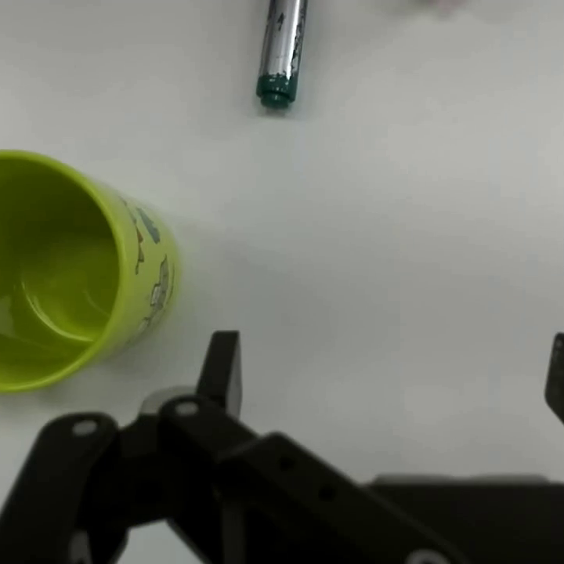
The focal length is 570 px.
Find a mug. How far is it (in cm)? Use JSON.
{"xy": [34, 259], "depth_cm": 28.9}
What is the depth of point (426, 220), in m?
0.294
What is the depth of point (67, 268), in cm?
29.3
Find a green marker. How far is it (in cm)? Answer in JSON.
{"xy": [285, 30], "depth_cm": 28.3}
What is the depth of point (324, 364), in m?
0.297
